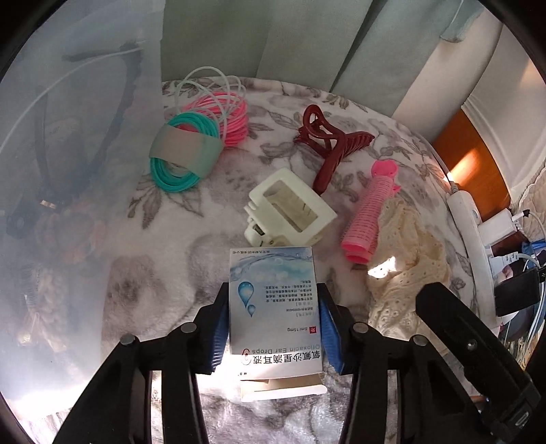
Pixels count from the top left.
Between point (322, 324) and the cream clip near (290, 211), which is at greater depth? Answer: the cream clip near (290, 211)
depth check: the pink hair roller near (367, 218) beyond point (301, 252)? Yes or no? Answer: yes
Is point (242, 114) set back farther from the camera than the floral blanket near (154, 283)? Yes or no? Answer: yes
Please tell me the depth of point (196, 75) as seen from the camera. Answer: 0.227m
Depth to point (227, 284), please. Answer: 0.109m
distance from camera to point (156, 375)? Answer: 0.091m
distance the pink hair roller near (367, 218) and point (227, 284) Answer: 0.100m
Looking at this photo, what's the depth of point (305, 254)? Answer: 0.112m
